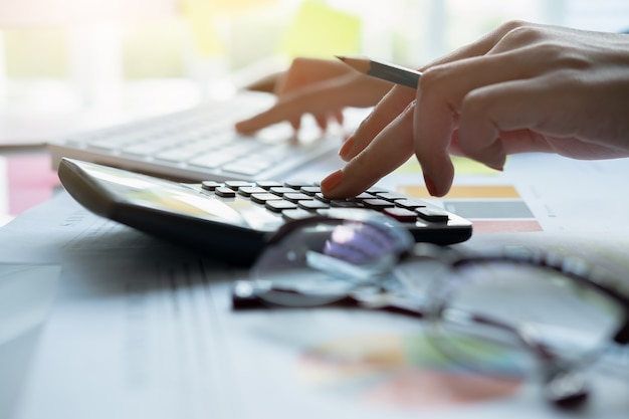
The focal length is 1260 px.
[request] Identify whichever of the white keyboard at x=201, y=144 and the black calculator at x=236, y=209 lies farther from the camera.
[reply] The white keyboard
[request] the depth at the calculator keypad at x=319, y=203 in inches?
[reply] 22.0 inches
